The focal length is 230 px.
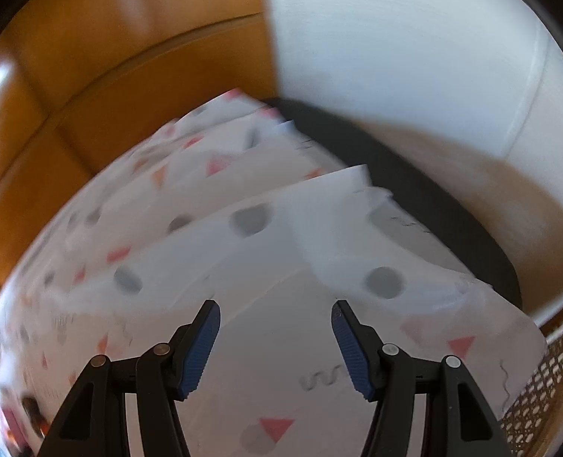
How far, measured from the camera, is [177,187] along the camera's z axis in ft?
0.847

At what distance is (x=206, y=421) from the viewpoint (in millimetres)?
133

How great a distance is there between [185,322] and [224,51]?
40.7 centimetres

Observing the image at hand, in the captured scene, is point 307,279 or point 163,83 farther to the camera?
point 163,83

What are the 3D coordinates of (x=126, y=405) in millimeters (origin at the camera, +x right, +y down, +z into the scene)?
(-154, 173, 135)

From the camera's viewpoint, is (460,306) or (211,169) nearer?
(460,306)

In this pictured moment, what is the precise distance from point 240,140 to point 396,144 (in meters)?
0.226

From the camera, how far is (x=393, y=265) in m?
0.158

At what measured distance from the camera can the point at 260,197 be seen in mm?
181

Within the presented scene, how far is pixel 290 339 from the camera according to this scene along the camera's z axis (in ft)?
0.554

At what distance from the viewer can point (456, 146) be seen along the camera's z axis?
215 mm

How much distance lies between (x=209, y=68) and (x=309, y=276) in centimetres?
36.5

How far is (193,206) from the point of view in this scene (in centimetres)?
25.1

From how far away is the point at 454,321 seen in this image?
0.145 metres

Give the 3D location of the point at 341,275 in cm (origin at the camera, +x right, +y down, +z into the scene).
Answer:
(4.6, 3.6, 16.9)

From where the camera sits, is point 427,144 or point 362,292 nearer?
point 362,292
